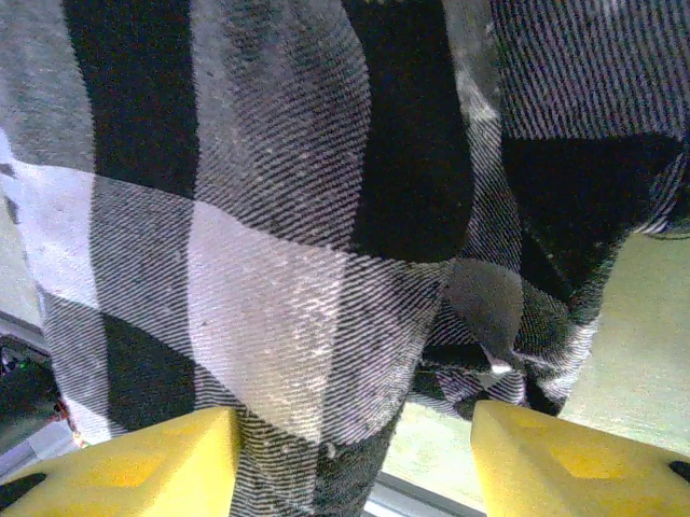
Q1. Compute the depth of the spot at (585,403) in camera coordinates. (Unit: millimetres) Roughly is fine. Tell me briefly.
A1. Maybe 114 millimeters.

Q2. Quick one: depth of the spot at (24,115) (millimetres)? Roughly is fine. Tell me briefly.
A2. It's about 102 millimeters away.

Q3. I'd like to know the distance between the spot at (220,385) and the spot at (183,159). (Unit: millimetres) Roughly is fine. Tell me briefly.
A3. That's roughly 49 millimeters.

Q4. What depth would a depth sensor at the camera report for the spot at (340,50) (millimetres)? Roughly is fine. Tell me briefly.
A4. Approximately 63 millimeters.

